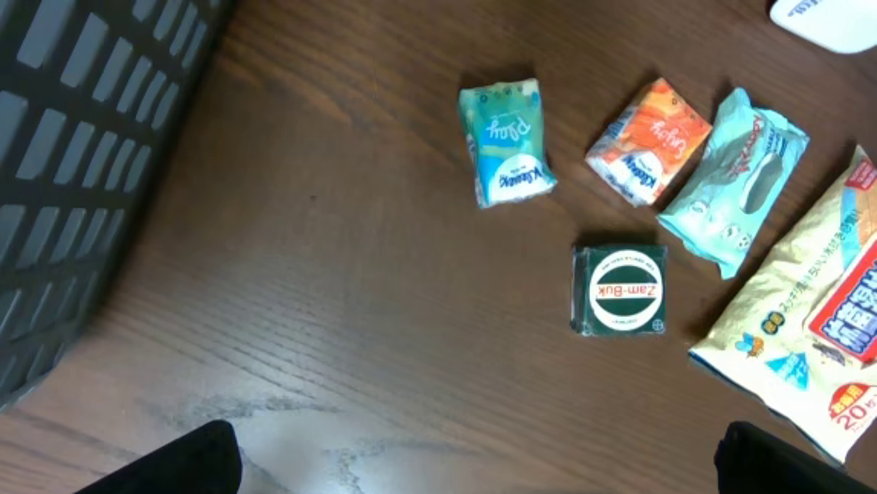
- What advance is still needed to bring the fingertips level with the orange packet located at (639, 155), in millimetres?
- approx. 262 millimetres
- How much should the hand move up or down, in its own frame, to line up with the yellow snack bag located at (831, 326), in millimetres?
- down: 111 millimetres
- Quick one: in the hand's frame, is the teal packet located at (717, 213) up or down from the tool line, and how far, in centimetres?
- down: 3.8 centimetres
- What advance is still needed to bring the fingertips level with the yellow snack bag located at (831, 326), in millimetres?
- approx. 224 millimetres
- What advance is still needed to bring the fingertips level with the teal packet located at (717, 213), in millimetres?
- approx. 254 millimetres
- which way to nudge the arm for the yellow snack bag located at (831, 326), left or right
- right
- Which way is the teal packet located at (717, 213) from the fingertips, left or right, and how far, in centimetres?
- right: 16.7 centimetres
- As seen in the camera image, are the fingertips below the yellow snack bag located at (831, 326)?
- yes
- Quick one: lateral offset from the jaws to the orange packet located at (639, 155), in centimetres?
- right: 11.0 centimetres
